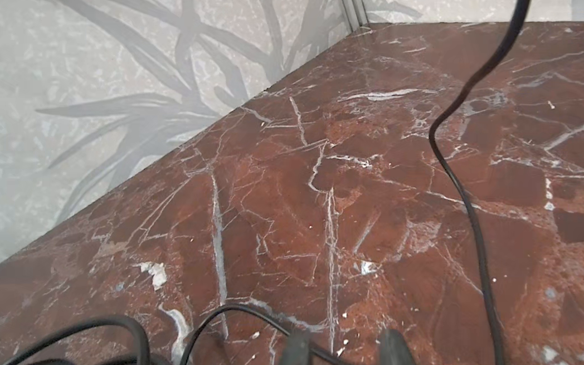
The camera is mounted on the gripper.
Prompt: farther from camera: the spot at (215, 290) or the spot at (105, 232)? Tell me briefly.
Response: The spot at (105, 232) lies farther out.

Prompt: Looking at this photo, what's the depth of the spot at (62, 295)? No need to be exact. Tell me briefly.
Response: Around 15 inches.

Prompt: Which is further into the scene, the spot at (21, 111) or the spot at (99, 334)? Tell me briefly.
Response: The spot at (21, 111), I'd say.

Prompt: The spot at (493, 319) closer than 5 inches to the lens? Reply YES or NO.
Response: NO

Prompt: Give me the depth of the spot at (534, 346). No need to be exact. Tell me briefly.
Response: That's 7 inches.

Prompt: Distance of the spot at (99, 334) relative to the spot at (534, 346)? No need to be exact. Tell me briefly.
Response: It comes to 12 inches.

